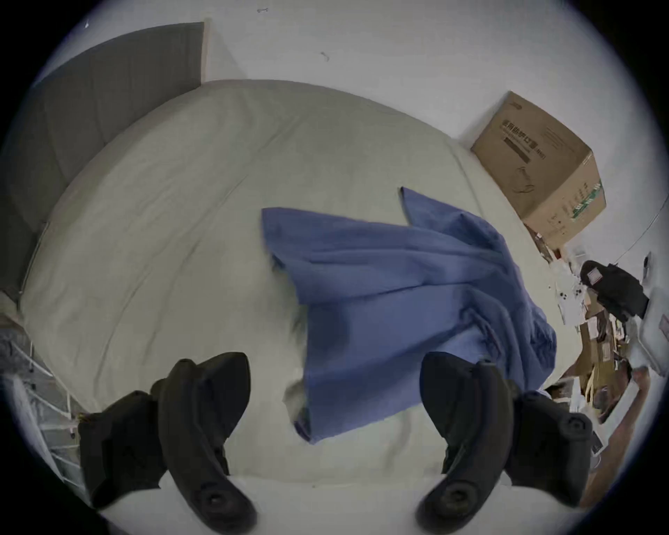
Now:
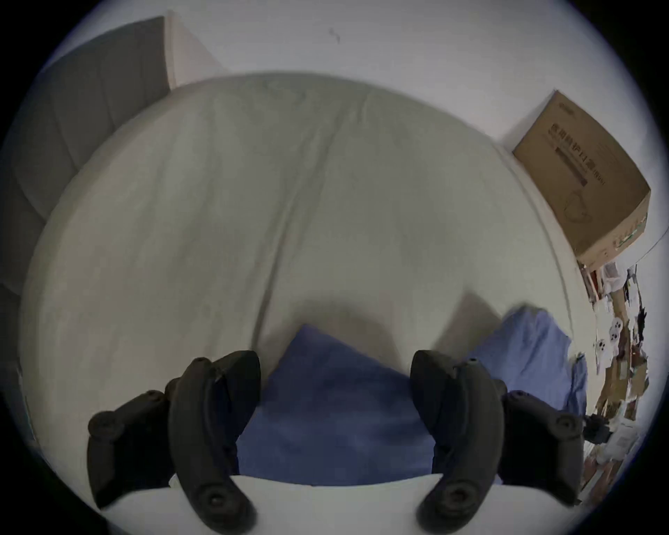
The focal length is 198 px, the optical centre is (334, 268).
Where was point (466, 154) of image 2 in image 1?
[401, 133]
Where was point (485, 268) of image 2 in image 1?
[380, 160]
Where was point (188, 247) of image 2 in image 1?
[247, 135]
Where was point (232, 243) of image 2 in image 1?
[265, 136]
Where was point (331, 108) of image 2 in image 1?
[315, 106]
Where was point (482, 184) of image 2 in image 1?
[403, 143]
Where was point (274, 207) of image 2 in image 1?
[282, 131]
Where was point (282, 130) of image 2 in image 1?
[287, 112]
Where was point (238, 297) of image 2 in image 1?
[266, 145]
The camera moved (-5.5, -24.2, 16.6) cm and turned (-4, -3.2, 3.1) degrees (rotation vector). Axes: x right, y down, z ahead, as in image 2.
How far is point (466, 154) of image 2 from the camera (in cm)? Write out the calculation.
Match in image 1: (401, 133)
Lens distortion: too large to triangulate
Depth ≈ 30.6 cm
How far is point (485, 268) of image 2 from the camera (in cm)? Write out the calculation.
Match in image 1: (380, 160)
Lens distortion: too large to triangulate
Depth ≈ 16.3 cm
